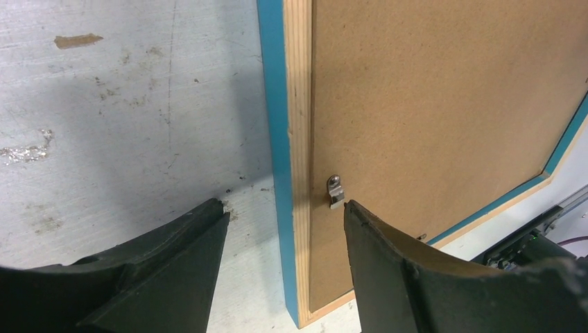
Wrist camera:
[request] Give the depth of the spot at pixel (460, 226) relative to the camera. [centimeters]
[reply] Around 28.6 cm.
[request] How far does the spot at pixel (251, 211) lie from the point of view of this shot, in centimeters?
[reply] Around 16.5 cm.
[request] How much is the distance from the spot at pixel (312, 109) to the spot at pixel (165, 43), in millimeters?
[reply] Around 60 mm.
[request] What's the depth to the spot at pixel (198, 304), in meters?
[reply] Around 0.111 m.
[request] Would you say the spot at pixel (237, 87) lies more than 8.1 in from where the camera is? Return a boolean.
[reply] False
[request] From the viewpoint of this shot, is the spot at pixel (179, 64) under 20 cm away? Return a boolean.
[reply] True
